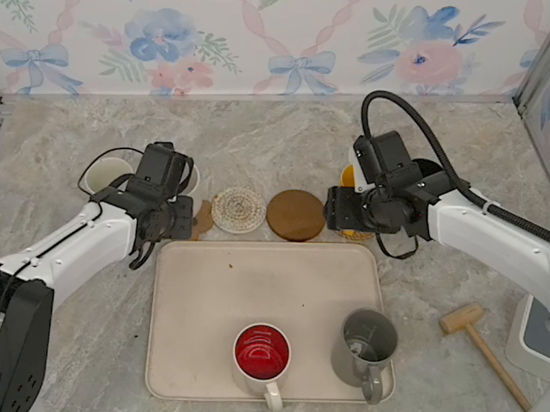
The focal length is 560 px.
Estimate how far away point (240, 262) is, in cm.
97.8
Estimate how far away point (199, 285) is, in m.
0.96
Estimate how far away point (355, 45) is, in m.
1.17
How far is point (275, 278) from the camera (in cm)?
96.2
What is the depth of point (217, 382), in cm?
85.0
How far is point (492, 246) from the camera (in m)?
0.57
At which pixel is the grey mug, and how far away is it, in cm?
(364, 340), 87.4 cm
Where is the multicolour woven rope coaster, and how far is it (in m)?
(236, 211), 1.037 m
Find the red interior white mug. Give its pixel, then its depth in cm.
(262, 351), 86.3 cm
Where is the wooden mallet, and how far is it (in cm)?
(465, 316), 90.1 cm
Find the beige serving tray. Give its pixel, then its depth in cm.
(308, 289), 95.9 cm
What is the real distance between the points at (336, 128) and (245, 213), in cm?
29.5
